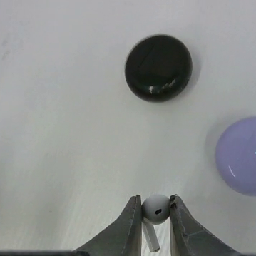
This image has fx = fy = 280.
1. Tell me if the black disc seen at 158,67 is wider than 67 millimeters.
Nope.
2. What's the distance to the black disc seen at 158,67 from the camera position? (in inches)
7.6 inches.
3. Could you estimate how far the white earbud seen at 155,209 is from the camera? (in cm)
13.3 centimeters.
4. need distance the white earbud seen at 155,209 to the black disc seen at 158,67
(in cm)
10.8 centimeters.
